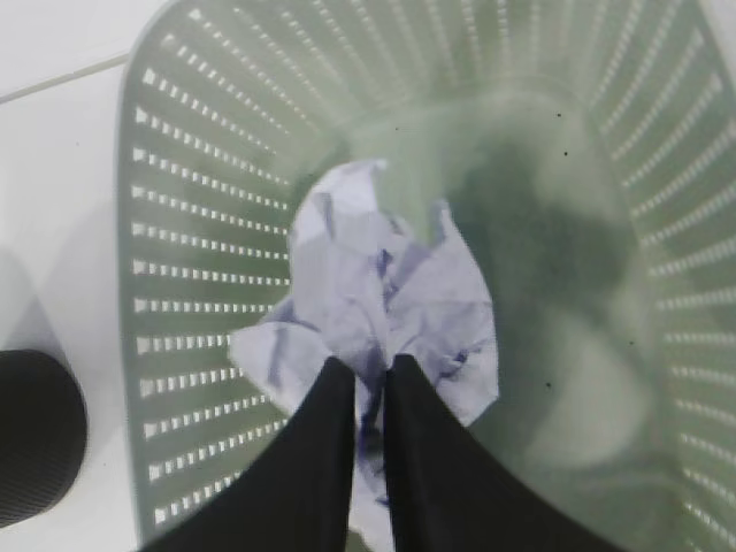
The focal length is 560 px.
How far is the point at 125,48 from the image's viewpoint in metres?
0.281

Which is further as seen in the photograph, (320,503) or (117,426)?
(117,426)

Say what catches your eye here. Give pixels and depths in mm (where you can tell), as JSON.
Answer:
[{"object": "crumpled waste paper", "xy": [380, 289]}, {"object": "basket walls", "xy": [208, 230], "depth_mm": 194}]

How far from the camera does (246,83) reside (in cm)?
19.7

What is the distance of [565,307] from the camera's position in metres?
0.202

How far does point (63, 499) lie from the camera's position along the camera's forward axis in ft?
0.876

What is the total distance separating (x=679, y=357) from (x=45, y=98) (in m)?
0.311

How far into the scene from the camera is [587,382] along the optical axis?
0.197 metres

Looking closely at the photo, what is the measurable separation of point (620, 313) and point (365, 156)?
0.374 feet

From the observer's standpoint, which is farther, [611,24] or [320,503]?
[611,24]

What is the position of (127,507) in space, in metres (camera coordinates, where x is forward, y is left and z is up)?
(0.255, 0.109, -0.114)

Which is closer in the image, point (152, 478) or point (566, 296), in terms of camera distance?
point (152, 478)

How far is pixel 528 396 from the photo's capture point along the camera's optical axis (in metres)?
0.203

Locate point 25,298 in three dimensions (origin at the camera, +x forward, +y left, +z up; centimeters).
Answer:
(28.6, 17.3, -2.2)

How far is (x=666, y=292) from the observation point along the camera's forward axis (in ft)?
0.590

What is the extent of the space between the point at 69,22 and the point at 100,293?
0.144 metres

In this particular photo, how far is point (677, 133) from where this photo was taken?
0.147 meters

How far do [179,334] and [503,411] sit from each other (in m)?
0.116
